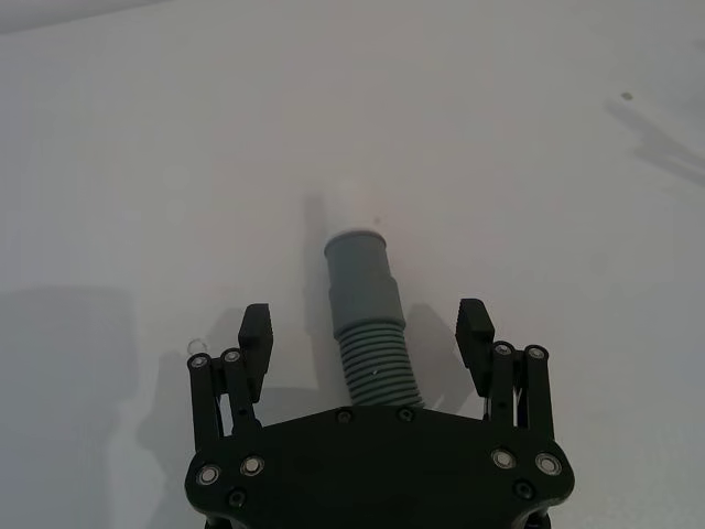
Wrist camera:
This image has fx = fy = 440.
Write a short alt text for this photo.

A robot gripper with open jaws is positioned over a ribbed hose end on a pale surface.

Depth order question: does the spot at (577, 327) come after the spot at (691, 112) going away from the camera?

no

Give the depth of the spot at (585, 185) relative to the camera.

approximately 219 millimeters

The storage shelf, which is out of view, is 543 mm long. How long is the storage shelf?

The storage shelf is 543 mm long.

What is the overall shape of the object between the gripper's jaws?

A ribbed tube, roughly cylindrical

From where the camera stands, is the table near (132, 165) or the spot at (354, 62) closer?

the table near (132, 165)

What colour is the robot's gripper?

The gripper is black.

